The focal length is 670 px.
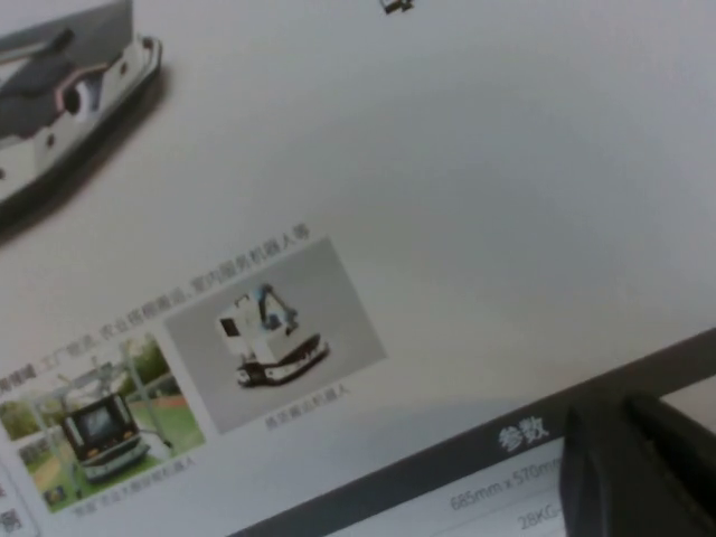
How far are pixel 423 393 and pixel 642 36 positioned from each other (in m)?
0.073

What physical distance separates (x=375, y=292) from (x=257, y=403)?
2.8 cm

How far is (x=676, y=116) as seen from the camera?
0.383 ft

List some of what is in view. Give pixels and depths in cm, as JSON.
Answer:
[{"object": "dark header bar", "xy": [448, 459], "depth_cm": 11.4}]

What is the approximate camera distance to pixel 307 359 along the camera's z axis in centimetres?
11.6

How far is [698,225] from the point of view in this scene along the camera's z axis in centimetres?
11.4

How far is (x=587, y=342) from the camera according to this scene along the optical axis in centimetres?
11.3

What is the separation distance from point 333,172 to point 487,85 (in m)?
0.031

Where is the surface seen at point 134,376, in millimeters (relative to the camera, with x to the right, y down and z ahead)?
(-38, 17, 118)

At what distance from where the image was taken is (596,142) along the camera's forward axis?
0.116 metres

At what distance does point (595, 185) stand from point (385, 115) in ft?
0.124

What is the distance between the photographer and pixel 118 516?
117mm

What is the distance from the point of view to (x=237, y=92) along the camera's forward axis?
0.121 metres

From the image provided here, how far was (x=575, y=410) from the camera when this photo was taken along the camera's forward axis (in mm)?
108

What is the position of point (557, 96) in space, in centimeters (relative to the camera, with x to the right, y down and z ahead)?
(3.5, -3.1, 11.7)
